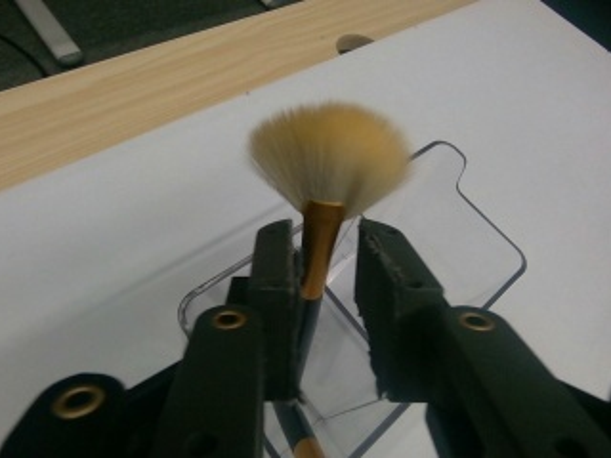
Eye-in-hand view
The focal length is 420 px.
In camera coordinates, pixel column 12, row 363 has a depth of 18.4 centimeters.
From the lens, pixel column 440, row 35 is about 39.5 centimeters away.
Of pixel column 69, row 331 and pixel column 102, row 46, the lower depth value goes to pixel column 69, row 331.
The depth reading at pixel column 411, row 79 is 35.2 centimeters.
